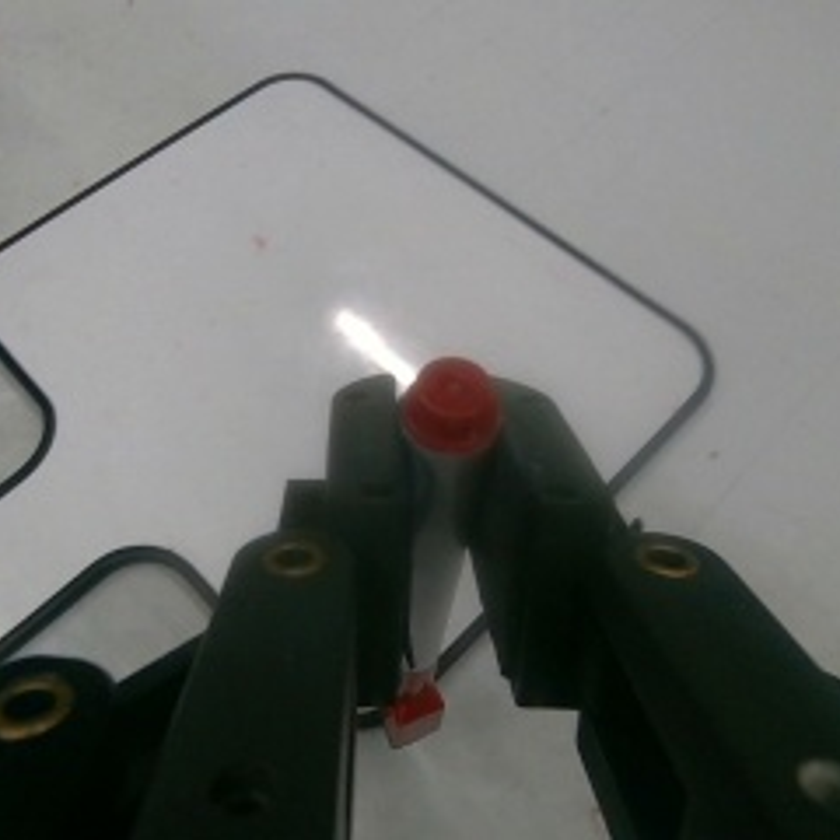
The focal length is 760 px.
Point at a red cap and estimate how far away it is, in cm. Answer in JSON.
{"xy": [449, 407], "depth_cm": 9.0}
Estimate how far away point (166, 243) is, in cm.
26.1
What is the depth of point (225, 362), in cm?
23.6
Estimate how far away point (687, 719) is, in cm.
5.6
